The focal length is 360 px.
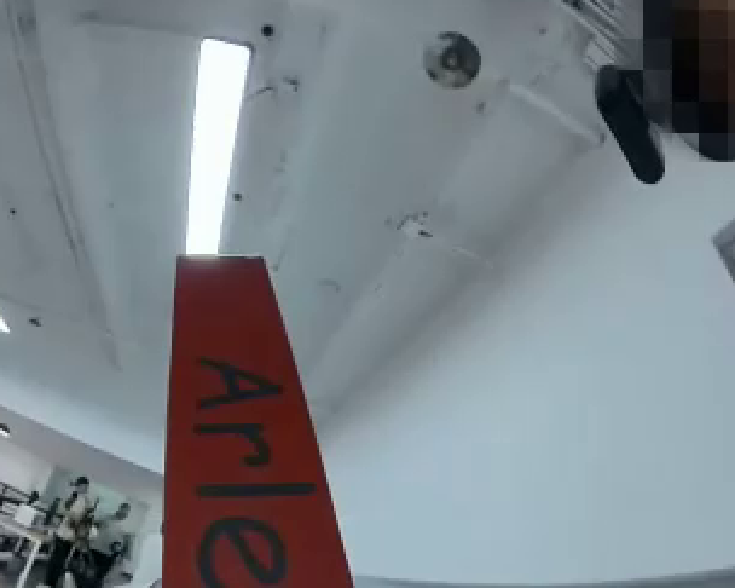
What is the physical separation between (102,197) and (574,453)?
3265 mm

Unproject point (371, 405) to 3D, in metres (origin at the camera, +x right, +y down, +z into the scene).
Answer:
(0.054, 0.859, 2.849)

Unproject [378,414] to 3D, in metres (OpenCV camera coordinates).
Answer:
(0.108, 0.877, 2.665)

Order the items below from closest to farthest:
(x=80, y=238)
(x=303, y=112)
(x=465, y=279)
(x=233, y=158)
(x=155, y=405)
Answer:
(x=233, y=158) < (x=303, y=112) < (x=465, y=279) < (x=80, y=238) < (x=155, y=405)

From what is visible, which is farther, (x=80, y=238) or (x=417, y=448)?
(x=80, y=238)

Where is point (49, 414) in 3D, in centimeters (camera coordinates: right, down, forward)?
(-416.6, 141.2, 344.1)

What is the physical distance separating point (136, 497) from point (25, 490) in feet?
6.53

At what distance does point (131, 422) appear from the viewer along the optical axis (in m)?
4.17

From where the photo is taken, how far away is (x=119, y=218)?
2.58m

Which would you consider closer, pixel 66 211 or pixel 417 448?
pixel 417 448

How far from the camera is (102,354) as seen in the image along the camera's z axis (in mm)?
3955

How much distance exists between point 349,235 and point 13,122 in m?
2.67

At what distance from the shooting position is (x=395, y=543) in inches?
68.02

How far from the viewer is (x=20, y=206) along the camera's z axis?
2.48 m

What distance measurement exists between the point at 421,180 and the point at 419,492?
166.0cm

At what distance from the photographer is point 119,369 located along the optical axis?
419.9 centimetres

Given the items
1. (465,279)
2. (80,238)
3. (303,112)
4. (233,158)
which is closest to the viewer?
(233,158)

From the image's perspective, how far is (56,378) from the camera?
4008 mm

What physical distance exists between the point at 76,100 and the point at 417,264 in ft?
7.88

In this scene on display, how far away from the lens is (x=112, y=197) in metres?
2.43

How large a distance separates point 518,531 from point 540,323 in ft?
2.69

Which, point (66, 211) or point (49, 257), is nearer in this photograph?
point (66, 211)

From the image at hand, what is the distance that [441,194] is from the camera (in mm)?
1892
